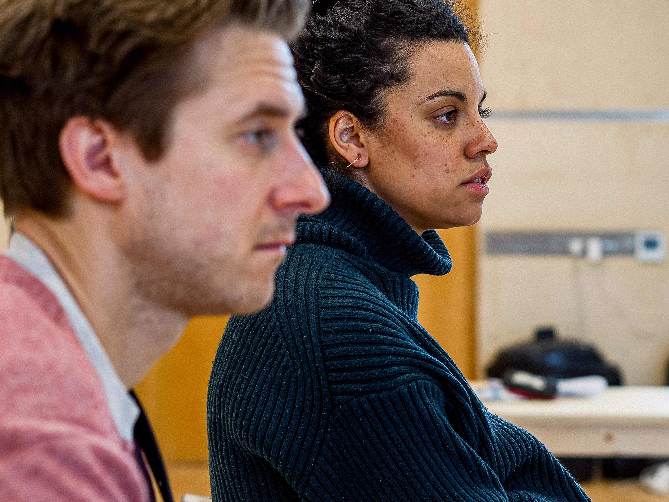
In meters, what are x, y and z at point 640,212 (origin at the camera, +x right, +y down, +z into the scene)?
(1.40, -0.18, 4.88)

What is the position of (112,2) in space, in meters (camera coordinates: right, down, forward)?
(-0.15, -0.16, 0.70)

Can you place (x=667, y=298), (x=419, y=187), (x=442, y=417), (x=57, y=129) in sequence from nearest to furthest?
(x=57, y=129) → (x=442, y=417) → (x=419, y=187) → (x=667, y=298)

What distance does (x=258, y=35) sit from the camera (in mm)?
748

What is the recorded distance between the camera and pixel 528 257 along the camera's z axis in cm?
493

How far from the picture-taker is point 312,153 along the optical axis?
1356mm

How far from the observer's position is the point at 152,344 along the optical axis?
0.76 meters

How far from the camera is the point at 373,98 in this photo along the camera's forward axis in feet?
4.34

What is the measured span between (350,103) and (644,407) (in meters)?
2.02

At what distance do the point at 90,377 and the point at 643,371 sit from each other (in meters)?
4.53

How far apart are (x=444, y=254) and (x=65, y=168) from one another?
748mm

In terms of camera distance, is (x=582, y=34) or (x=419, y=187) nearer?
(x=419, y=187)

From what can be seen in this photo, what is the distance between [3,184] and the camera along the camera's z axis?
735 mm

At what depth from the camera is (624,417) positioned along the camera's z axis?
9.51 ft

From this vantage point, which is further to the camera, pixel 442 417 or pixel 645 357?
pixel 645 357

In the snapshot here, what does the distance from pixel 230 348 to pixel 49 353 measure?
21.4 inches

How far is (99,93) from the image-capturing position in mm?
698

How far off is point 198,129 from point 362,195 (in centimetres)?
55

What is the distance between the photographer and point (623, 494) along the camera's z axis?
4.49m

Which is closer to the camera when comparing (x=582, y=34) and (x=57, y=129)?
(x=57, y=129)

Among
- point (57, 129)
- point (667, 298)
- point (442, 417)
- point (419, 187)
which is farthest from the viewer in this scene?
point (667, 298)

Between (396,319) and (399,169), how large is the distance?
28cm

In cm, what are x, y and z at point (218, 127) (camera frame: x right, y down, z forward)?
(-8, -8, 72)
